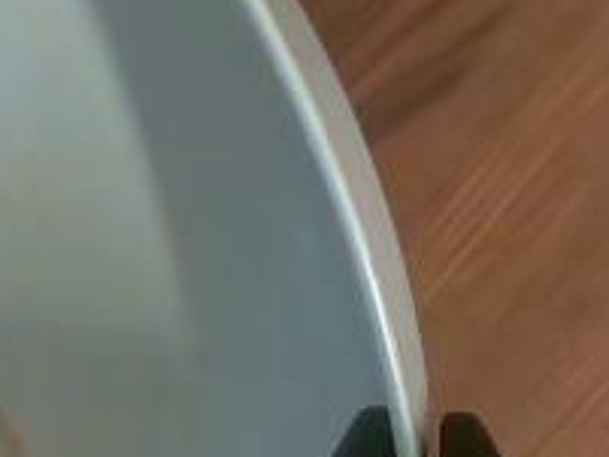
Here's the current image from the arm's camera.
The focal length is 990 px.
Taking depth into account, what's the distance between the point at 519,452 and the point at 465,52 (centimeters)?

10.1 centimeters

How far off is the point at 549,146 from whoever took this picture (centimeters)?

22.7 centimeters

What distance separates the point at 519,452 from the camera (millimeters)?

250 millimeters

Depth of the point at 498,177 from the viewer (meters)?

0.231 meters

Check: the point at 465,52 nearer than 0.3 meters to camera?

yes

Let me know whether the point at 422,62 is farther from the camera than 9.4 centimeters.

yes

